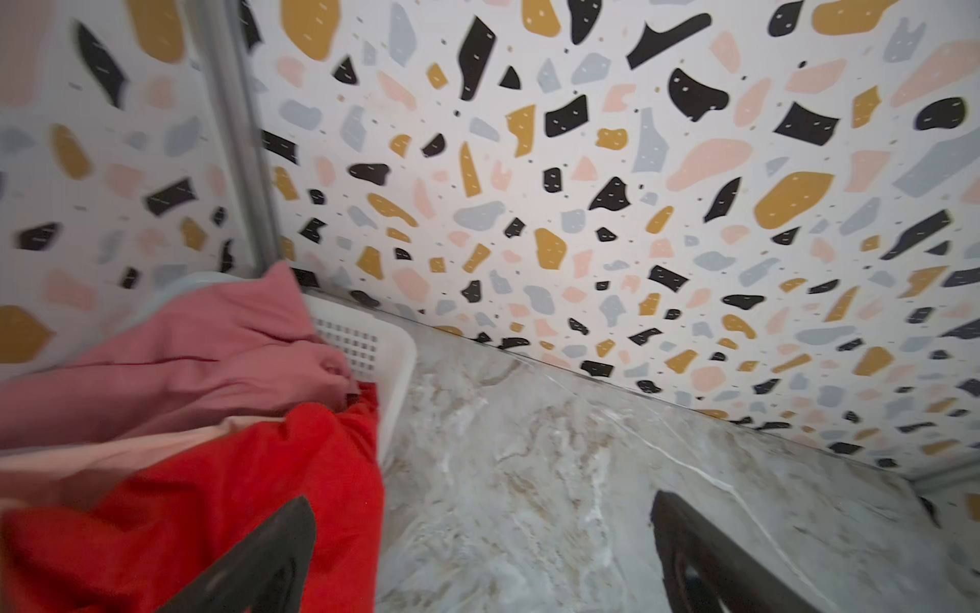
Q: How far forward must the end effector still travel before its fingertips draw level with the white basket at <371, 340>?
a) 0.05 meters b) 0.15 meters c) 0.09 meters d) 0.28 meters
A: d
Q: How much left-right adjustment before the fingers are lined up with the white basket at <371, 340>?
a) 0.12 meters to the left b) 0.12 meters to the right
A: a
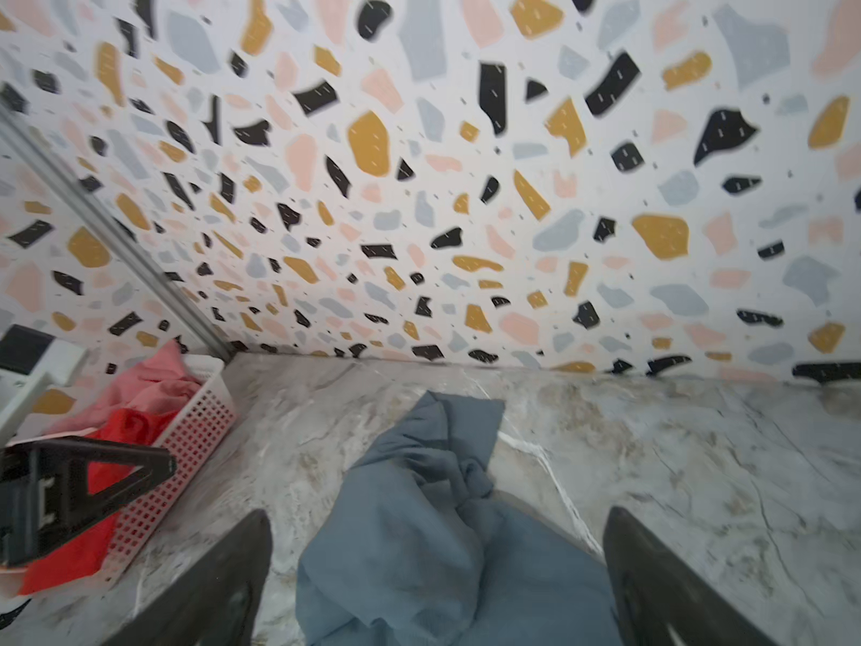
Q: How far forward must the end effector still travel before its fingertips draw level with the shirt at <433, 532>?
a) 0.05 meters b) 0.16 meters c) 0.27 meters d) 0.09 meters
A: b
